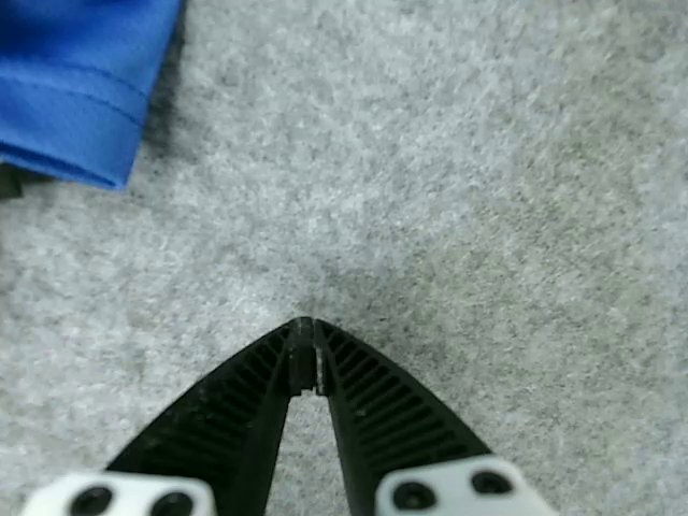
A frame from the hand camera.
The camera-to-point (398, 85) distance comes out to 13.2 cm.
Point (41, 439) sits 14.2 cm from the camera.
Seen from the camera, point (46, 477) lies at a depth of 14.8 cm.
